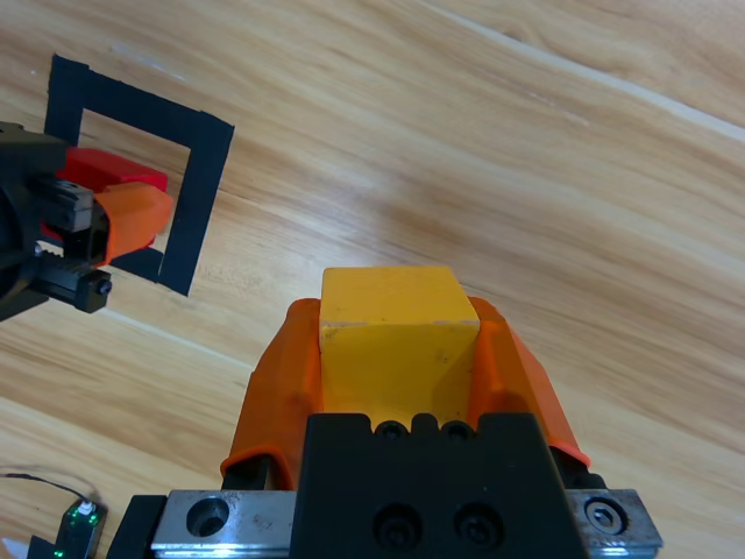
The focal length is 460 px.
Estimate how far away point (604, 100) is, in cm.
22.1
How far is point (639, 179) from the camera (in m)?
0.230
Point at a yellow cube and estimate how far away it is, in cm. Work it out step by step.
Location: (399, 326)
Endpoints: (320, 347), (473, 347)
Apparent size = 473 - 320 = 153 px
True size ≈ 4.1 cm
Depth = focal length * true size / apparent size = 460 * 4.1 / 153 = 12.3 cm
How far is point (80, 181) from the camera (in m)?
0.208
